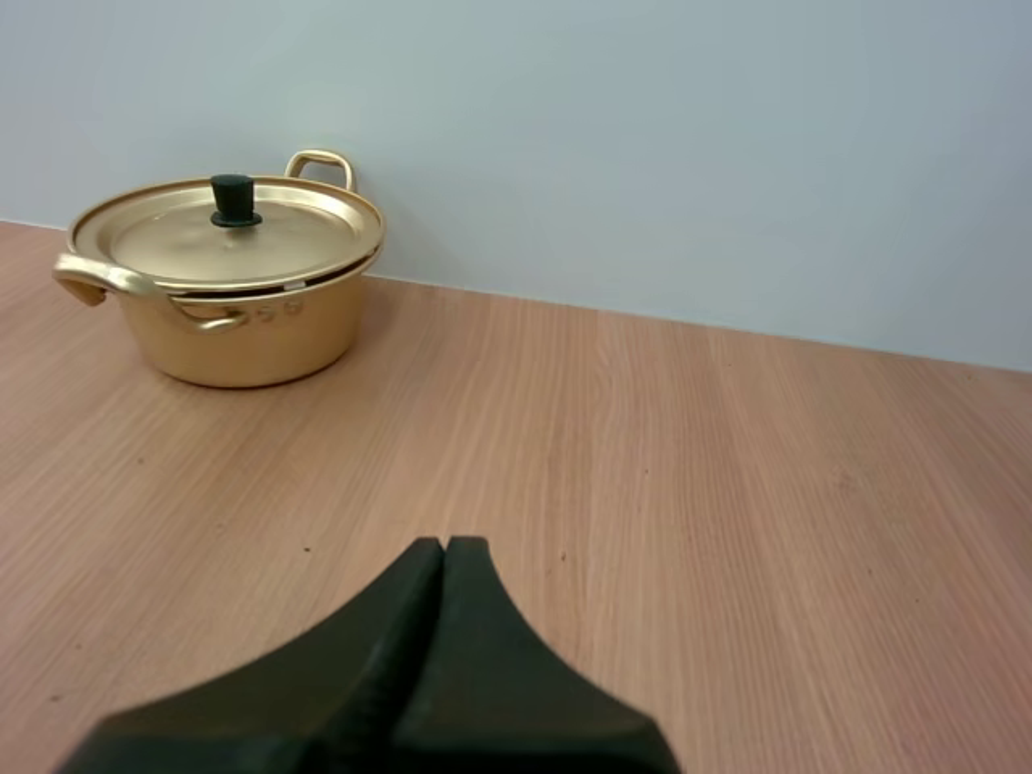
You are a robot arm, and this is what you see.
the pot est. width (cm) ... 13.8
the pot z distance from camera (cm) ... 31.7
